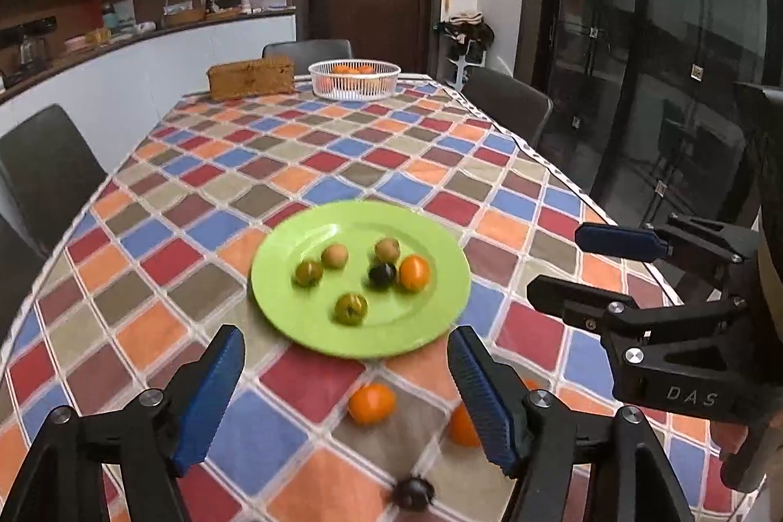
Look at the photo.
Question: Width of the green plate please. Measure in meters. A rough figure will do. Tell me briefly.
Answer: My estimate is 0.22 metres.

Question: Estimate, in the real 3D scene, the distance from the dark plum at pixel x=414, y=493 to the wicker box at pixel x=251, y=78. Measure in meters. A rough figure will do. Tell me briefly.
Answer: Around 1.00 metres.

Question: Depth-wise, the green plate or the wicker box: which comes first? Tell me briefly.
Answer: The green plate is closer.

